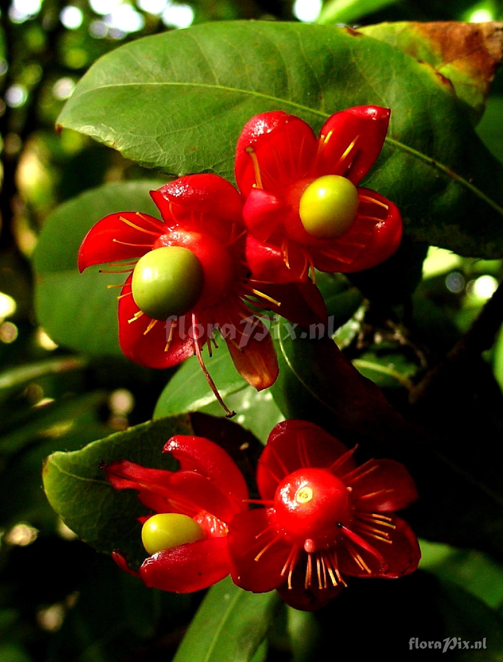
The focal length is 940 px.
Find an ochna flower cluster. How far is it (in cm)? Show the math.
Position in the image: (248, 241)
Edge pixels: (118, 331), (388, 121)
Size in the image = √((388 − 118)² + (331 − 121)²) = 342 px
True size ≈ 4.2 cm
Depth = focal length × true size / size in the image = 940 × 4.2 / 342 = 11.5 cm
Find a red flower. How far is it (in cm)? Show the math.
Position in the image: (193, 279)
Edge pixels: (112, 213), (276, 362)
Size in the image = √((276 − 112)² + (362 − 213)²) = 222 px
True size ≈ 2.8 cm
Depth = focal length × true size / size in the image = 940 × 2.8 / 222 = 11.9 cm
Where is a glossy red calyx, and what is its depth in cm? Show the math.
Position in the image: (321, 519)
Edge pixels: (229, 554), (413, 484)
Size in the image = √((413 − 229)² + (554 − 484)²) = 197 px
True size ≈ 2.6 cm
Depth = focal length × true size / size in the image = 940 × 2.6 / 197 = 12.4 cm
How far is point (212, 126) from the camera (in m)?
0.130
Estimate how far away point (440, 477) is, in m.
0.143
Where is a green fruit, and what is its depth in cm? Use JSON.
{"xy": [167, 282], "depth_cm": 10.8}
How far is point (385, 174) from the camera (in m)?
0.134
